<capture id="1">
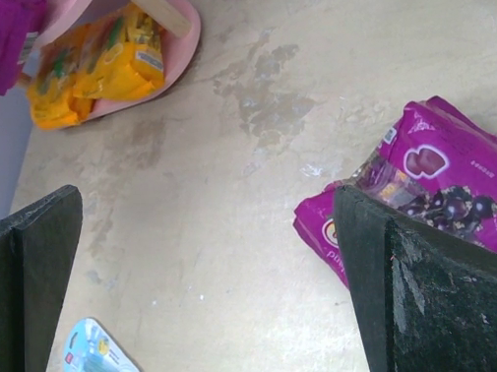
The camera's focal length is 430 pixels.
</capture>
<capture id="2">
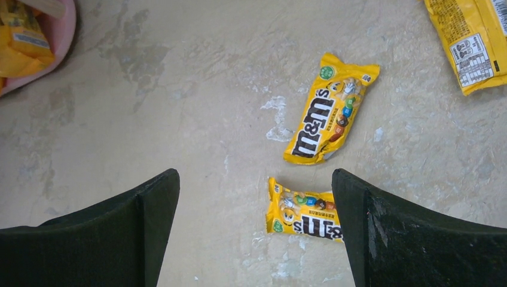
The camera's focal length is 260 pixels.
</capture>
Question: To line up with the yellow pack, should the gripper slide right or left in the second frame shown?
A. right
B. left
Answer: A

